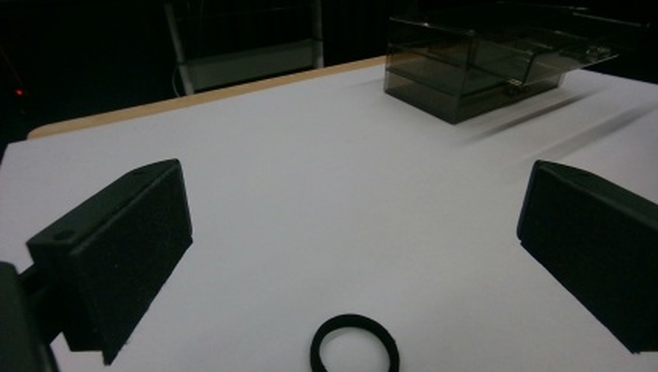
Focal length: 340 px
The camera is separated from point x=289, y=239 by 260 millimetres.
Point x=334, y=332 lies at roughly 195 millimetres from the camera.
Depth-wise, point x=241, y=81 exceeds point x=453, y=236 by 1481 millimetres.
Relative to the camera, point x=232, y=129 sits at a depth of 418 millimetres.
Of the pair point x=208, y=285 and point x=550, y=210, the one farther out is point x=208, y=285.
